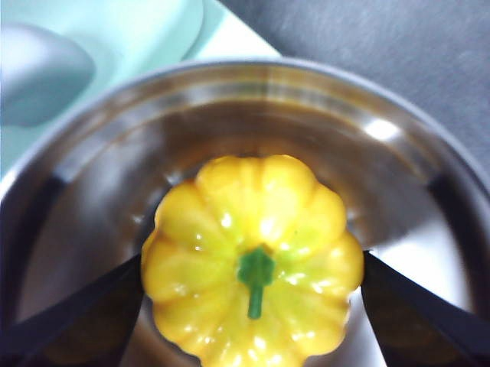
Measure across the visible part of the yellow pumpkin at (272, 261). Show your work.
True span ≈ 6.6 cm
Edge pixels: (142, 261), (362, 261)
Apparent span = 362 − 142 = 220 px
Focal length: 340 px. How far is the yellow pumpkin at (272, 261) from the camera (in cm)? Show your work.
Distance from the camera = focal length × true span / apparent span = 340 × 6.6 / 220 = 10.2 cm
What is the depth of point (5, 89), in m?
0.104
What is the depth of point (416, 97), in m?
0.231
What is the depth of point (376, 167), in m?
0.133
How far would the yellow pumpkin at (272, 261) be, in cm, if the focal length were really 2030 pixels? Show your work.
Distance from the camera = focal length × true span / apparent span = 2030 × 6.6 / 220 = 60.9 cm
